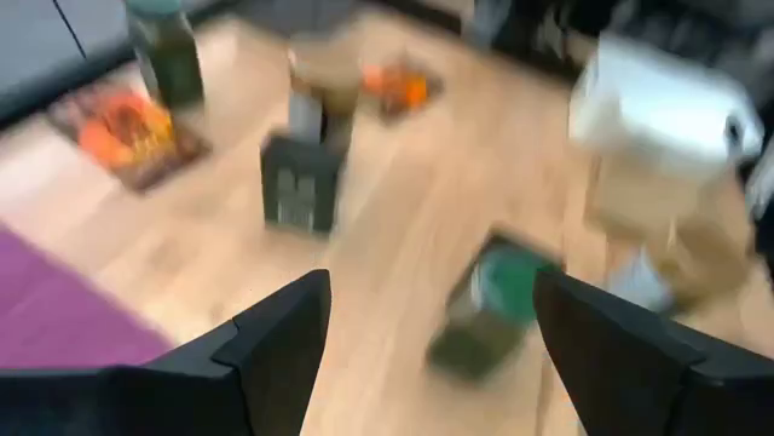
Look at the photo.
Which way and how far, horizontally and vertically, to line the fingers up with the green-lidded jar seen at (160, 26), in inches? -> left 8.0, up 3.9
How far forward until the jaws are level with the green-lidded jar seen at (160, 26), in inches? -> 10.4
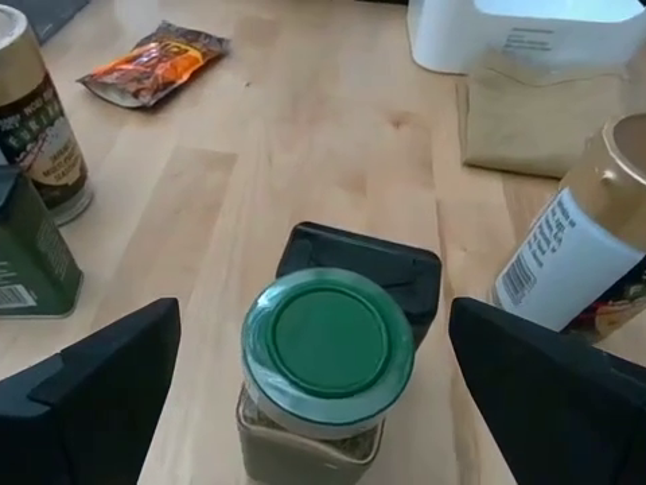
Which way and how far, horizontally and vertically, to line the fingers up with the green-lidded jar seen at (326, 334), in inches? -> right 0.2, down 0.2
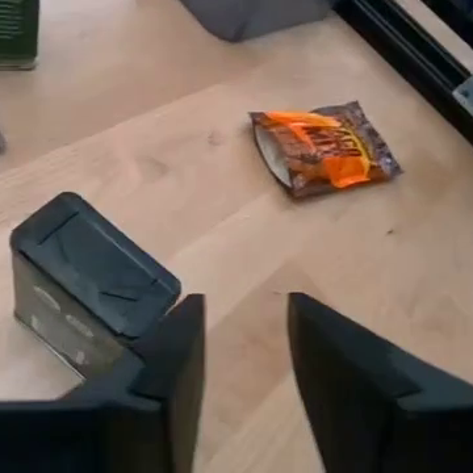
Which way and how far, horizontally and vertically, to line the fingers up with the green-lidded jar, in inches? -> left 4.9, up 3.6
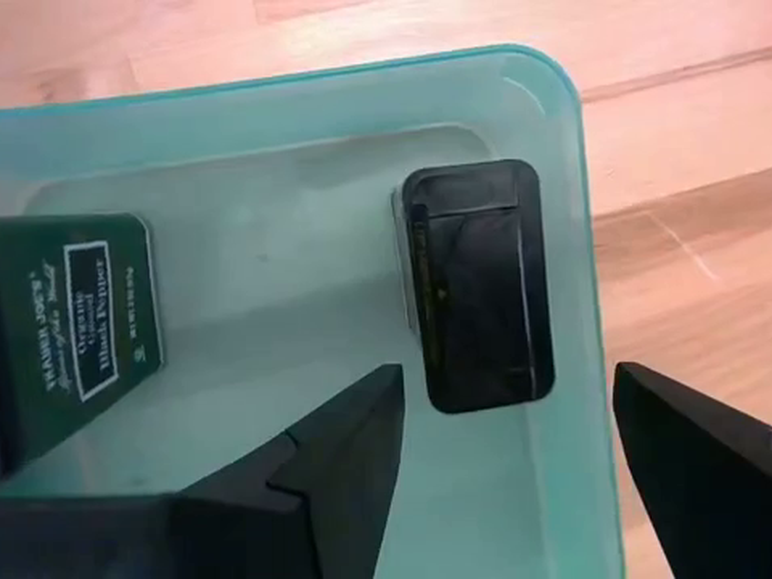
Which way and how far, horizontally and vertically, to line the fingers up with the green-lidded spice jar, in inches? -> left 4.3, up 0.1
